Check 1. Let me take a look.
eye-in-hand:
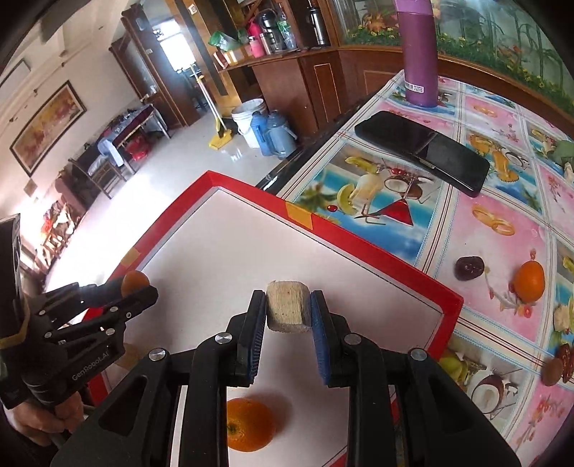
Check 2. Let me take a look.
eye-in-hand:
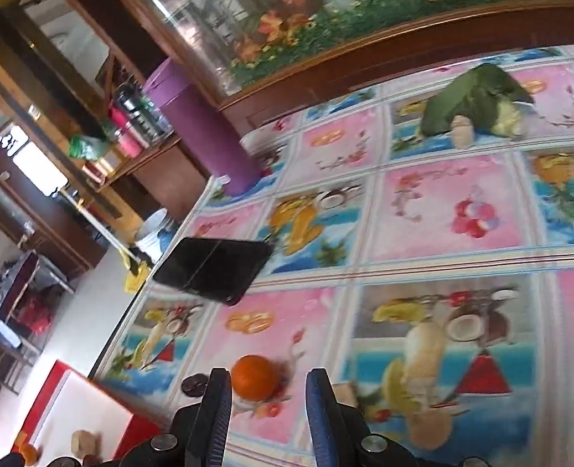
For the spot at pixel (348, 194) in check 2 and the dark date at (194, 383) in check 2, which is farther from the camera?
The spot at pixel (348, 194) in check 2
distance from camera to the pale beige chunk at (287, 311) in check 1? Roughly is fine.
~0.10m
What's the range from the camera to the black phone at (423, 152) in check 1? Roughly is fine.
~0.19m
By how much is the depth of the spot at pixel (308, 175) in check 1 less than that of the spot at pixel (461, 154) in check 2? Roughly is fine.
0.08m
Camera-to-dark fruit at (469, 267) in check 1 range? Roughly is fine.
~0.12m
